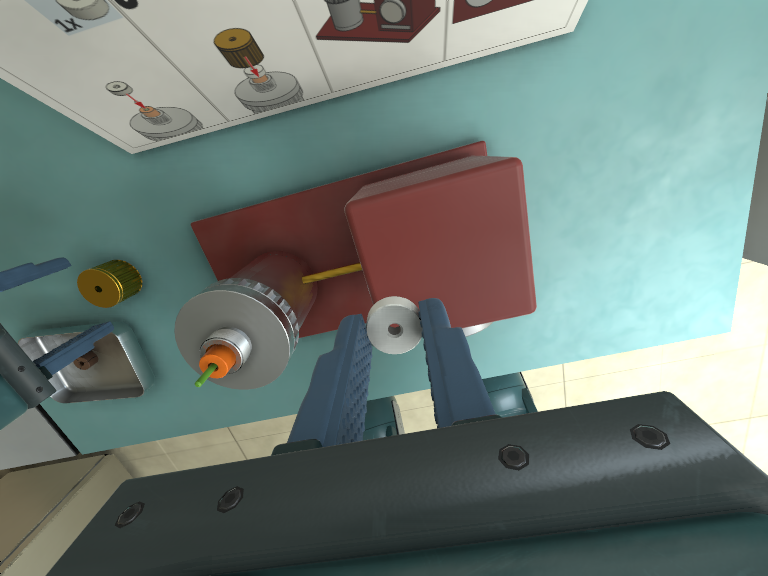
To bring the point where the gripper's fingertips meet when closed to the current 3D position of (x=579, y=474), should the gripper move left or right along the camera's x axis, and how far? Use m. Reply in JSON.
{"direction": "right", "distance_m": 0.024}

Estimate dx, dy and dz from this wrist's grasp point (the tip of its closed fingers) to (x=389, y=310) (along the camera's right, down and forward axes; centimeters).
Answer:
(-0.3, -0.8, -0.9)

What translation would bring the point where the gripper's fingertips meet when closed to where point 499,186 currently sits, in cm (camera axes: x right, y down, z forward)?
(6.6, -8.0, 4.8)

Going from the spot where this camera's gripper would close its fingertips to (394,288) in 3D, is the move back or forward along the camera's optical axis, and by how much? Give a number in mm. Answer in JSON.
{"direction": "forward", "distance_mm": 76}

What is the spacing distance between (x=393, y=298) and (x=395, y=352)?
0.026 m

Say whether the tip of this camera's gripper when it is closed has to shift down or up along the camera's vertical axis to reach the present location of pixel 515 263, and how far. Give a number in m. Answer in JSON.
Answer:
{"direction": "up", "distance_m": 0.034}

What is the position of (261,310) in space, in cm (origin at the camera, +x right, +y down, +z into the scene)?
(-9.1, 1.7, 24.1)

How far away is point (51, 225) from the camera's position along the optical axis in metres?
0.358

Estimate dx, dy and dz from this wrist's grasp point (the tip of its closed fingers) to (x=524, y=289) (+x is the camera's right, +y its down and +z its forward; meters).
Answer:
(0.092, -0.016, 0.073)

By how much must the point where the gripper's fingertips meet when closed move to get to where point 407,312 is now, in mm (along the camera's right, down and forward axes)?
(5, -7, -9)

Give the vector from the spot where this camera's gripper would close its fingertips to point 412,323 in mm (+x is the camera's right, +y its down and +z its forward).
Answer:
(8, -2, -7)

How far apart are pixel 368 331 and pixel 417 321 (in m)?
0.023

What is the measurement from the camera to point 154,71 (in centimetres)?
24.0

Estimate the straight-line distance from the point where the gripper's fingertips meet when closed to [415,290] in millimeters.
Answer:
80

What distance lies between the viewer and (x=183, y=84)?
0.837ft

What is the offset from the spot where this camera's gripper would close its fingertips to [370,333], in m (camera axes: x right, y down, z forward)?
(-0.011, 0.003, -0.004)

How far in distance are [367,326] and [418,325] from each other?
0.023 meters

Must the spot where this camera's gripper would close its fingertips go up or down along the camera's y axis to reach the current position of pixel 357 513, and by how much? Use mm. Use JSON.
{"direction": "down", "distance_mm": 18}

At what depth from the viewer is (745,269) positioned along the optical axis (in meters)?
1.219

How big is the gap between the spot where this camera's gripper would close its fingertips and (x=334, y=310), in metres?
0.231
